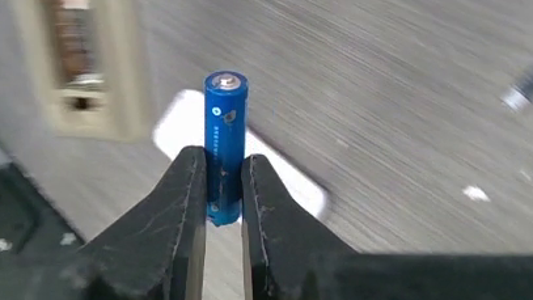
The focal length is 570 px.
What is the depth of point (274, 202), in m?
0.104
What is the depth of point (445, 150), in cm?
32.6
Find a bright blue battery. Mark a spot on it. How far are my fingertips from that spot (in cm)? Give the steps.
Where the fingertips would meet: at (224, 163), depth ≈ 14.9 cm
Bright blue battery: at (227, 84), depth ≈ 13.4 cm
Forward = object depth − fingertip depth = 13.4 − 14.9 = -1.5 cm
Right of the fingertips ≈ 0.1 cm
Down from the fingertips ≈ -2.0 cm
Straight-line distance = √(forward² + right² + down²) = √((-1.5)² + 0.1² + (-2.0)²) = 2.5 cm
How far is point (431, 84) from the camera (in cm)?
33.8
